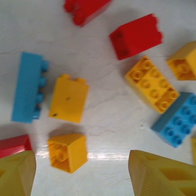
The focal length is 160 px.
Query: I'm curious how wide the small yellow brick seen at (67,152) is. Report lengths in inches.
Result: ~1.6 inches
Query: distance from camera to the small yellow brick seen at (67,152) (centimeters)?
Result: ~16.3 centimeters
